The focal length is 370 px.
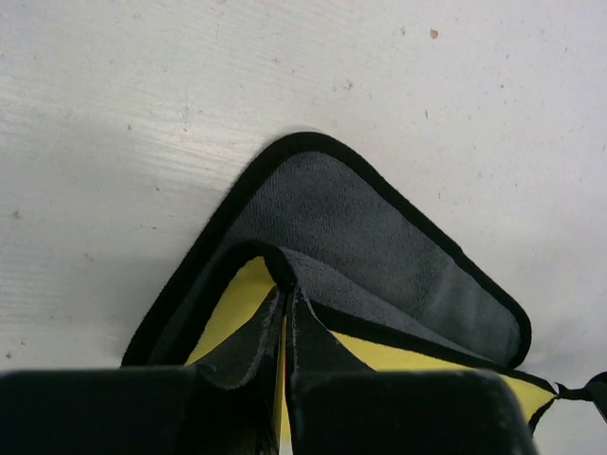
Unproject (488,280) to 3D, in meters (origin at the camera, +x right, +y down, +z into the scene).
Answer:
(0.138, 0.038, 0.283)

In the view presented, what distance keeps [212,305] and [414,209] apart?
13.7cm

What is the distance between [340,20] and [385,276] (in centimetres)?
14.9

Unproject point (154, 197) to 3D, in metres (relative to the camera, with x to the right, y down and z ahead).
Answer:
(-0.070, -0.015, 0.165)

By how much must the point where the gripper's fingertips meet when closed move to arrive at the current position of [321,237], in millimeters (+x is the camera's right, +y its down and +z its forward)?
(15, -21, 60)

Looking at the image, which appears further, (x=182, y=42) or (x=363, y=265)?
(x=363, y=265)

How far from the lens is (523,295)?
309 millimetres

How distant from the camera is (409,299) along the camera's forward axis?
24.9 cm

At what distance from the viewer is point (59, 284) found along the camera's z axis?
0.15 metres

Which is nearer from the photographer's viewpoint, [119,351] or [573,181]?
[119,351]

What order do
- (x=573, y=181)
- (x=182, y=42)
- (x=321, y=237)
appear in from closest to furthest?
(x=182, y=42)
(x=321, y=237)
(x=573, y=181)

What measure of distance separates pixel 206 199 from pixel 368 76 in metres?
0.11

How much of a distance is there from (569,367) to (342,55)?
1.241ft

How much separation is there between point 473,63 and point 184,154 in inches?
7.67

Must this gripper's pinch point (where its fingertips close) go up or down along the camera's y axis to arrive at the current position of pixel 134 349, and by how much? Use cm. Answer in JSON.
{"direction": "down", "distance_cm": 2.9}

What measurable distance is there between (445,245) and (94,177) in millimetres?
212

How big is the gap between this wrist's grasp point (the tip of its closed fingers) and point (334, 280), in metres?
0.05

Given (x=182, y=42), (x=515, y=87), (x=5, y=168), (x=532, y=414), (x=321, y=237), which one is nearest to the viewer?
(x=5, y=168)

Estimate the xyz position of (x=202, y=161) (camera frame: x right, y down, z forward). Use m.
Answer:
(-0.050, -0.032, 0.172)

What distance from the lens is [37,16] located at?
0.14 metres

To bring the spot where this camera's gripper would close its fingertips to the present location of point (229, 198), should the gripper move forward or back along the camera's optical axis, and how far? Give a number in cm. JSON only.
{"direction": "forward", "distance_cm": 3.2}

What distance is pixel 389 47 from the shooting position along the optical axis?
0.683ft

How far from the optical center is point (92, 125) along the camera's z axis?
0.15 m

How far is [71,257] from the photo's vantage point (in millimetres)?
154

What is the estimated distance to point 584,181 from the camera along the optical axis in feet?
1.06

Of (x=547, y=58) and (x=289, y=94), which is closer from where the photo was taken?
(x=289, y=94)

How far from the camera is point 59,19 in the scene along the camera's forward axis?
0.14 m
